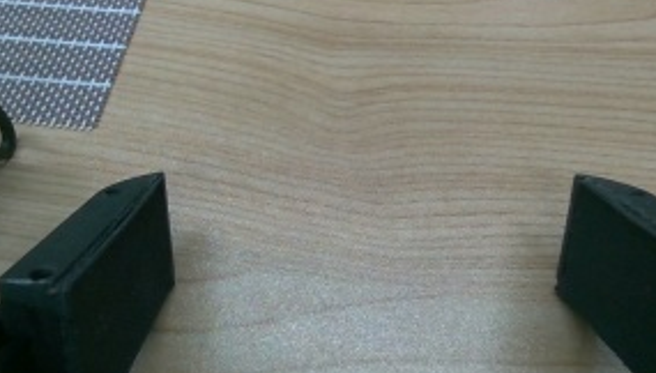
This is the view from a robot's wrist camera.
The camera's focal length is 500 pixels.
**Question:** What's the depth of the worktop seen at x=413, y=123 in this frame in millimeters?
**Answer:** 121 millimetres.

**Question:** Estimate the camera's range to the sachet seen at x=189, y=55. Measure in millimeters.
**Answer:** No sachet in view, so I can't say.

